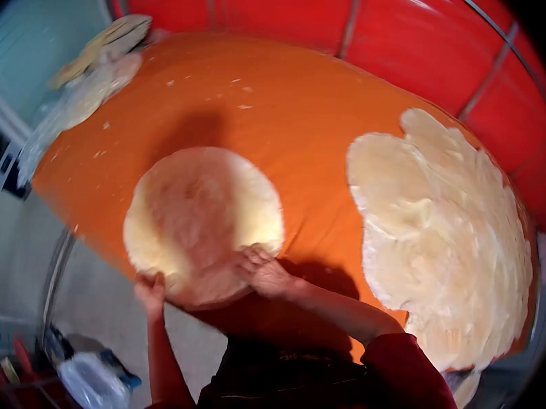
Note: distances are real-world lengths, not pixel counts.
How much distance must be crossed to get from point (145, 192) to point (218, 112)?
0.366 m

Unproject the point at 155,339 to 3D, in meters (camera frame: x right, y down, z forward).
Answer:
(-0.215, 0.256, 0.286)

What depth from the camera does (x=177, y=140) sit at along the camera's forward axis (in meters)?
0.578

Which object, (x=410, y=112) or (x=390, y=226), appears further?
(x=410, y=112)

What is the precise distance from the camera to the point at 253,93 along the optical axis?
692 mm

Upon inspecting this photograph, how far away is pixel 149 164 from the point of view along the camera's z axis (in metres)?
0.534

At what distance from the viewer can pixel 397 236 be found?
518mm

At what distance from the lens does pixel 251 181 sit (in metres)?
0.482

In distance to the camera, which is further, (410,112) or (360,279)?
(410,112)

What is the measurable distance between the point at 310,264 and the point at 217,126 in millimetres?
499

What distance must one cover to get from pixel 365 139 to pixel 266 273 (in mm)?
543

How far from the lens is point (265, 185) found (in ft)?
1.581

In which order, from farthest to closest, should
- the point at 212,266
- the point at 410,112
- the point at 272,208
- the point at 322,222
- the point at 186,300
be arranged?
the point at 410,112, the point at 322,222, the point at 272,208, the point at 212,266, the point at 186,300

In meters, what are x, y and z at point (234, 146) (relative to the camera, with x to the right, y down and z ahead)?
(-0.116, -0.176, 0.608)

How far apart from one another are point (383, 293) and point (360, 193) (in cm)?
28.6

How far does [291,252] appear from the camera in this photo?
484 millimetres

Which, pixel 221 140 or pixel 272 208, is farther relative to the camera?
pixel 221 140

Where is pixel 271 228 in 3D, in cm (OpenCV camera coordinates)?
(-0.3, 5.4, 47.2)

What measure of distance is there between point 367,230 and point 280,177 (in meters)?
0.278

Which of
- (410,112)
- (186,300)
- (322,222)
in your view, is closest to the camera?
(186,300)

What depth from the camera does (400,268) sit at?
1.604ft

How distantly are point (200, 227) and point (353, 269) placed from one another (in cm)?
38.3

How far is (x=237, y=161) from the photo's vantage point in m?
0.509
